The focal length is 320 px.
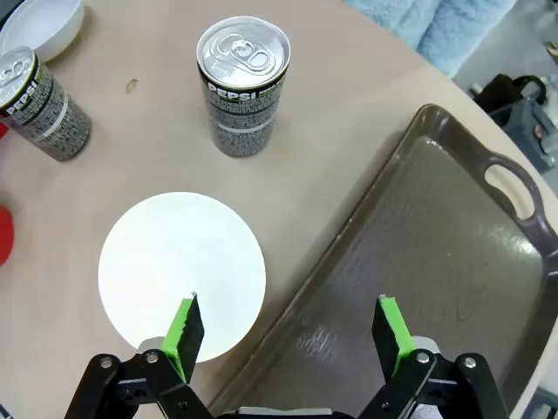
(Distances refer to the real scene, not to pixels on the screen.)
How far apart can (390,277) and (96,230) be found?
254mm

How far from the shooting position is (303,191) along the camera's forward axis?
0.262 meters

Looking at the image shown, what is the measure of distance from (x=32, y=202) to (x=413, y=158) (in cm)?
36.4

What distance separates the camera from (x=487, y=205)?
0.275 m

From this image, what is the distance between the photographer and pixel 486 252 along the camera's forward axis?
0.268 m

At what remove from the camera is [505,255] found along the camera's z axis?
0.269m

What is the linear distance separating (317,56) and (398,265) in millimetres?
215

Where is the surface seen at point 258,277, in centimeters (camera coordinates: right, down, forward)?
(-1.4, 3.9, 19.8)

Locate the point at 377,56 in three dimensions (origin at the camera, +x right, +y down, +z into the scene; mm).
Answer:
(105, -171, 298)

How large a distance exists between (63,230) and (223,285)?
163mm

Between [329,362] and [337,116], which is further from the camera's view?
[337,116]

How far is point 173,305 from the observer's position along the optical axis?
18.9cm

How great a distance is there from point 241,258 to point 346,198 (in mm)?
113

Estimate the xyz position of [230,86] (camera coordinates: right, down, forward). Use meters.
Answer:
(-0.025, -0.066, 0.151)

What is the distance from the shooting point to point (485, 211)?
0.900 feet

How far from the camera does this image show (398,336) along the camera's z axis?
0.336 ft

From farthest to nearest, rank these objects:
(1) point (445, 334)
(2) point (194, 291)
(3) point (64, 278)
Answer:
(1) point (445, 334) > (3) point (64, 278) > (2) point (194, 291)

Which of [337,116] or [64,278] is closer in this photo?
[64,278]

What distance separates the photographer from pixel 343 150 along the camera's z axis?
0.896 ft

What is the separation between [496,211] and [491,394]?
10.63 inches

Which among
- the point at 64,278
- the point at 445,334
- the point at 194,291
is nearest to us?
the point at 194,291

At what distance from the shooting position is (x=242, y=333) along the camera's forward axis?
0.190 metres

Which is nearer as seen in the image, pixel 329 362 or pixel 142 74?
pixel 329 362
